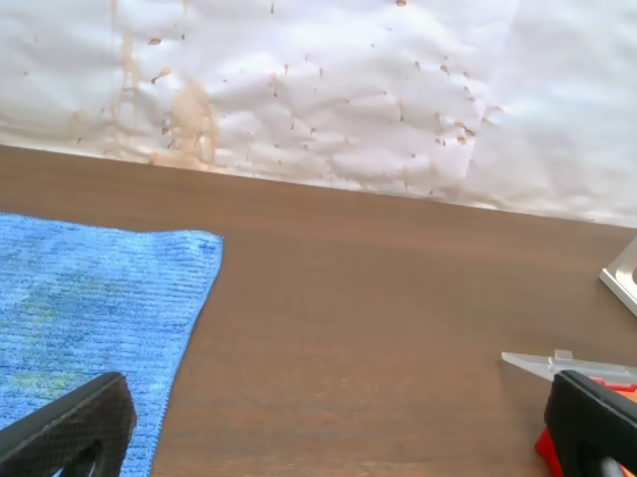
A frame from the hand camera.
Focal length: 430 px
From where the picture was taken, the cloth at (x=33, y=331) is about 0.31 metres away.
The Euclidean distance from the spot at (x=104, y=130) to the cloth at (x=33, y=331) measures 0.35 metres.
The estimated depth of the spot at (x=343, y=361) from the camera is 0.34 metres.
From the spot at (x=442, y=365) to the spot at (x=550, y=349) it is 0.12 metres.
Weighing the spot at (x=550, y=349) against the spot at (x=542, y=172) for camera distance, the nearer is the spot at (x=550, y=349).
